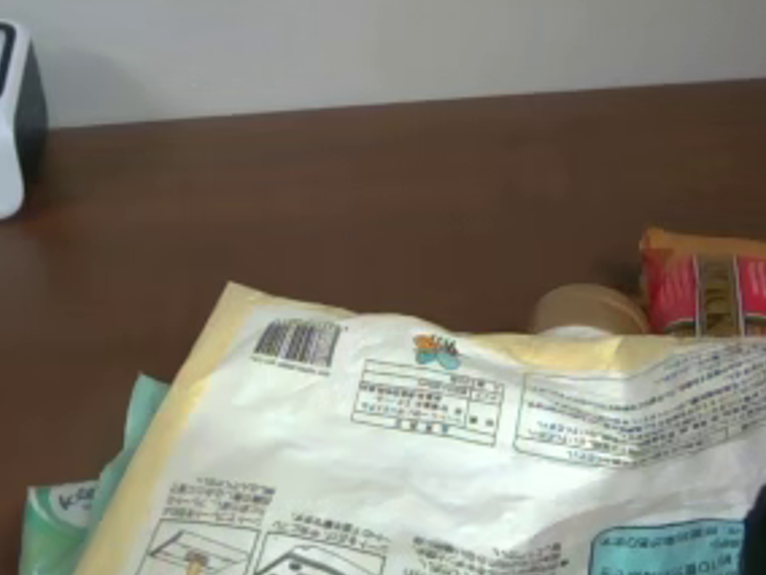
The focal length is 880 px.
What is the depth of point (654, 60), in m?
0.604
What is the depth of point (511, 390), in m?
0.247
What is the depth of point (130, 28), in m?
0.605
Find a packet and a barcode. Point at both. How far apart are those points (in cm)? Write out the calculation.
Packet: pixel (430, 508), depth ≈ 21.7 cm
Barcode: pixel (298, 341), depth ≈ 26.9 cm
Gap across the image ≈ 4.7 cm
Depth gap = 26.9 − 21.7 = 5.2 cm
Straight-line distance = √(gap across the image² + depth gap²) = √(4.7² + 5.2²) = 7.0 cm
